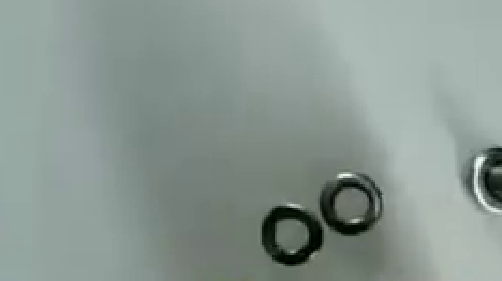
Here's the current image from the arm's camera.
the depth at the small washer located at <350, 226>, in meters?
0.135 metres
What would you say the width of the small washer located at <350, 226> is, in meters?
0.019 metres
